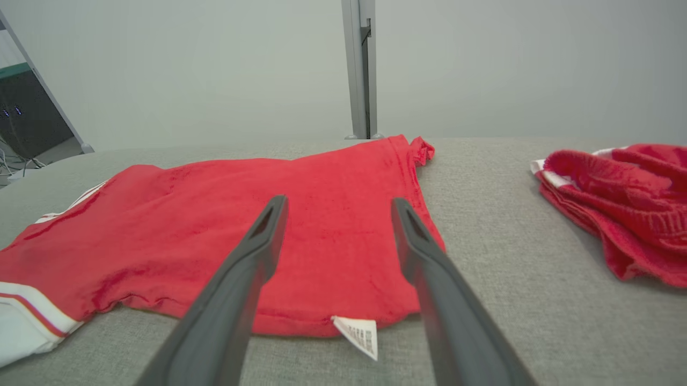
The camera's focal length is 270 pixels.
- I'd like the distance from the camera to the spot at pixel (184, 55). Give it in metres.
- 0.663 m
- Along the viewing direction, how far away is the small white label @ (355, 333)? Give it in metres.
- 0.140 m
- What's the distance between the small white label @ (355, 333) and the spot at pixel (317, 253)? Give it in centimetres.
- 6.6 cm
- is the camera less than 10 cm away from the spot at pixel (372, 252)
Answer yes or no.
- no
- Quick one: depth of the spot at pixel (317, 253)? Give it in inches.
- 7.6 in
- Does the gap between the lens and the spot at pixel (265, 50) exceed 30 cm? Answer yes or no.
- yes
